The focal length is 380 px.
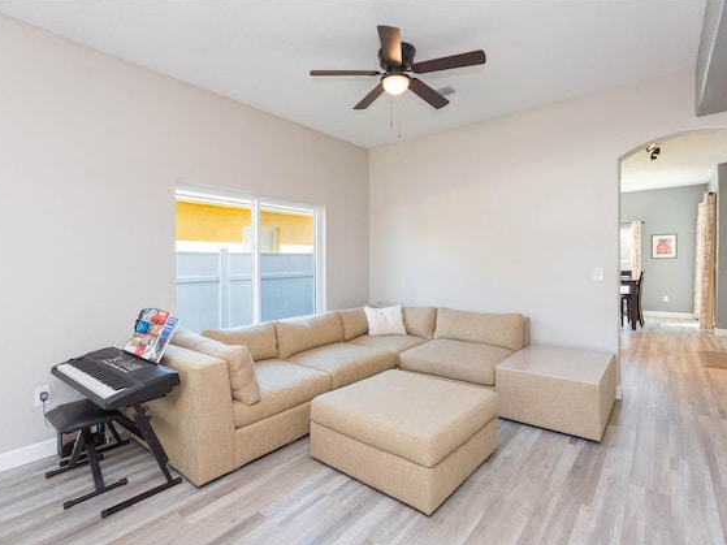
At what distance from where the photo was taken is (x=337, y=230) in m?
4.85

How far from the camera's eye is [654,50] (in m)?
2.87

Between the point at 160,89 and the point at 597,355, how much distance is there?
436cm

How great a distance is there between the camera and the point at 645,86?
3.38 m

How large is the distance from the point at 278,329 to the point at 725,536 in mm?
3154

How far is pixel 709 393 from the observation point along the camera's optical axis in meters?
3.76

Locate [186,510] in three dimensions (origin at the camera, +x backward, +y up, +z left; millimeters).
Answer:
(-2046, -1288, 958)

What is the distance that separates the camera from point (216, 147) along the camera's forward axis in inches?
139

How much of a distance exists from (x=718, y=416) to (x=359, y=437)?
10.1ft

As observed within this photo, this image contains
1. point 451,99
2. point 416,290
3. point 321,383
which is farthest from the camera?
point 416,290

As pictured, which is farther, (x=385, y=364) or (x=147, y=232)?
(x=385, y=364)

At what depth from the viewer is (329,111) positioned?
12.9ft

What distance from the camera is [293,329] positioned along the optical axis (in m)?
3.70

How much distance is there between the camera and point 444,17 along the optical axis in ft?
8.01

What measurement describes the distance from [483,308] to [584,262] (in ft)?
3.68

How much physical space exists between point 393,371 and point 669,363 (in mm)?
3943

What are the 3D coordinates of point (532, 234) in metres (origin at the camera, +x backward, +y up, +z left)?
(-4.02, 0.39, -1.75)

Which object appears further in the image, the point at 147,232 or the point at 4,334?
the point at 147,232

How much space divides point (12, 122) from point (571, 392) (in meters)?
4.24

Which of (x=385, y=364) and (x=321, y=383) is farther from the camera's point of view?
(x=385, y=364)

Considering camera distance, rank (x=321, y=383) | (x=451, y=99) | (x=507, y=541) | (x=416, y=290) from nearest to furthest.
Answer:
(x=507, y=541) → (x=321, y=383) → (x=451, y=99) → (x=416, y=290)

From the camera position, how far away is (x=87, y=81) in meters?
2.72

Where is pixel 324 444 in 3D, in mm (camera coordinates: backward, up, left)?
(-2483, -1117, 257)
